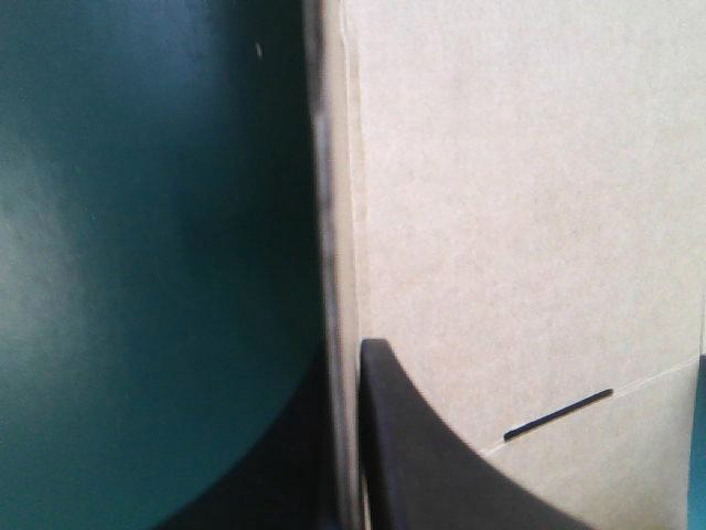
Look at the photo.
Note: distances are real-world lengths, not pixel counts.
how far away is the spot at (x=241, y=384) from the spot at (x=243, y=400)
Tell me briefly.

About 0.7 cm apart.

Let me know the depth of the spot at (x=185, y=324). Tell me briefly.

Approximately 20.1 cm.

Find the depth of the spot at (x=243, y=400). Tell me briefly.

Looks like 21.3 cm.

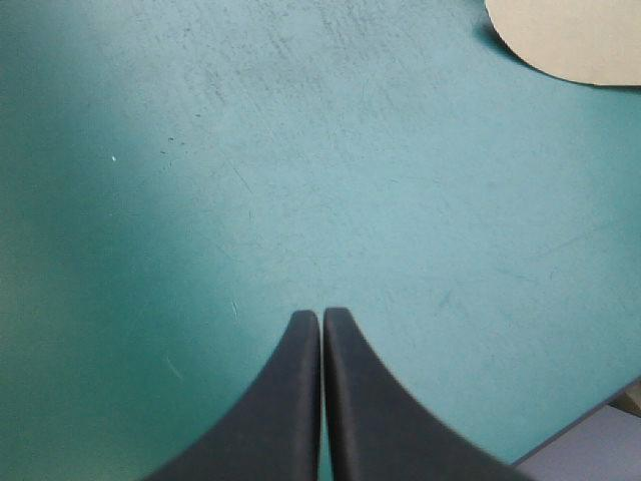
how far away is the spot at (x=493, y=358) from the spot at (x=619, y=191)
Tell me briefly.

About 16.8 cm apart.

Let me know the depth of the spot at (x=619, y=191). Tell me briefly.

Approximately 38.3 cm.

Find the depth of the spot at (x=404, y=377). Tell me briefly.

Looks like 32.9 cm.

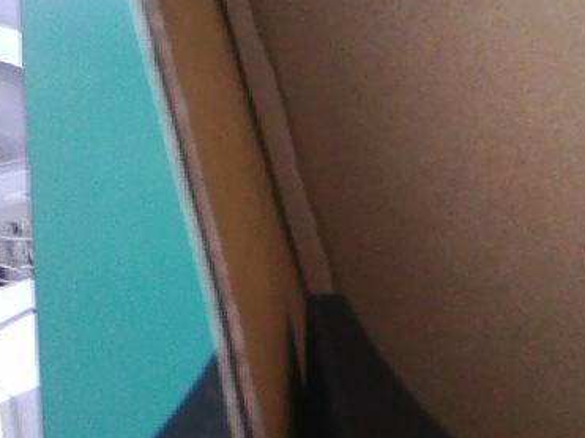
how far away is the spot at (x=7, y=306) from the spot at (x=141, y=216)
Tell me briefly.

About 114.1 cm apart.

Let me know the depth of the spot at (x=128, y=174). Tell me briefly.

Approximately 42.1 cm.

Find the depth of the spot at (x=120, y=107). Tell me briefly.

Looks like 41.1 cm.

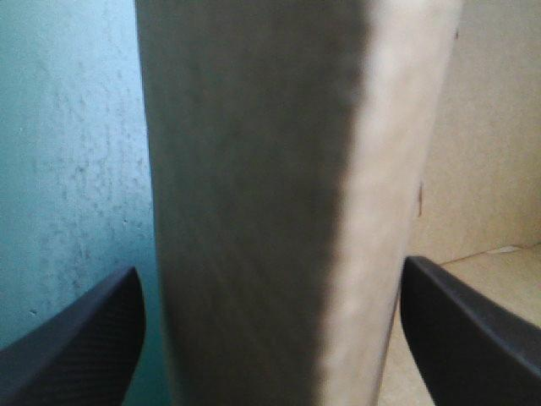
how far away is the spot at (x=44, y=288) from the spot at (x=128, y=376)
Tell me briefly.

About 19.0 cm apart.

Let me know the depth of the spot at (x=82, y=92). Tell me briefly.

Approximately 31.9 cm.

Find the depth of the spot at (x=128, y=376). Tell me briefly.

Looks like 10.8 cm.

